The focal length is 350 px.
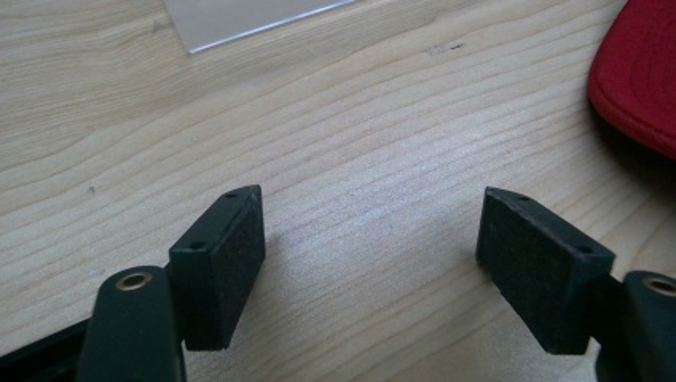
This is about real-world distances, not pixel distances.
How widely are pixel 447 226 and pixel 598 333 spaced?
0.084 m

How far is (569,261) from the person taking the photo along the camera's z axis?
76 millimetres

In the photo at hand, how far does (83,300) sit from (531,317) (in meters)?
0.151

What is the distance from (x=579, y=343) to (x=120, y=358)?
0.094 metres

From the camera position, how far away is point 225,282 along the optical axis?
7.8 centimetres

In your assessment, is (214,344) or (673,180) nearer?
(214,344)

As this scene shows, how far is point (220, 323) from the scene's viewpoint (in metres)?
0.077

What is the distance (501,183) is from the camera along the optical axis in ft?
0.555

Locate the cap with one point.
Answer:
(636, 75)

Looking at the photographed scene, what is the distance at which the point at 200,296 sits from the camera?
0.240ft

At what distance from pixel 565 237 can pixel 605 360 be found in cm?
2.7

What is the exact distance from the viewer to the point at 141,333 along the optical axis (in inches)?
2.14

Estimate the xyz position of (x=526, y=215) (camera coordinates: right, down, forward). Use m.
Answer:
(0.051, 0.007, 0.093)

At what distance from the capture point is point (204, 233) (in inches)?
3.03

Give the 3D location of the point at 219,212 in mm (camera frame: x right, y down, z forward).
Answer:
(-30, 5, 87)

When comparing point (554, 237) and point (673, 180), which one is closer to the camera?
point (554, 237)

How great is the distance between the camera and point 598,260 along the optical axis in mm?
74

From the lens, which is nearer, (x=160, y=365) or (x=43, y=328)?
(x=160, y=365)
